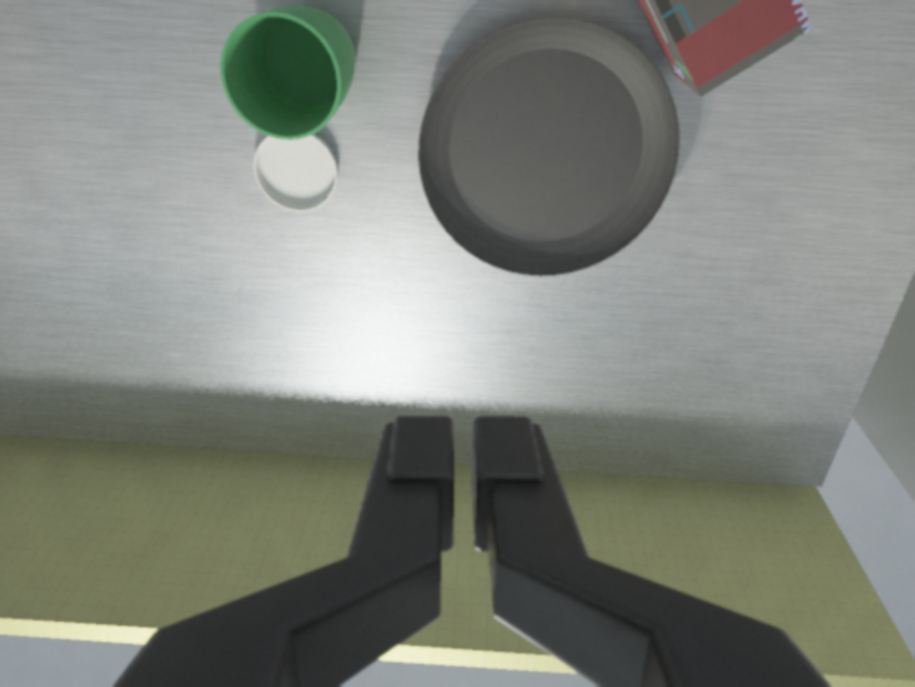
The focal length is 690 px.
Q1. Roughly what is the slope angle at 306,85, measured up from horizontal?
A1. 0°.

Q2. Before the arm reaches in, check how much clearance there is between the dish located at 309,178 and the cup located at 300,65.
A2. 0.7 inches.

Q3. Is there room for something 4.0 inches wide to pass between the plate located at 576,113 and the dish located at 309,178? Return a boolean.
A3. False

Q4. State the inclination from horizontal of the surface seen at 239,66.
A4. 89°.

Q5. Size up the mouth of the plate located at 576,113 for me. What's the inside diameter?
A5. 7.4 inches.

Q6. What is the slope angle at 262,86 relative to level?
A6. 85°.

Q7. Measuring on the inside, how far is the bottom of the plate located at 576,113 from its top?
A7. 0.7 inches.

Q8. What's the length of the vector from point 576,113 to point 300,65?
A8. 8.0 inches.

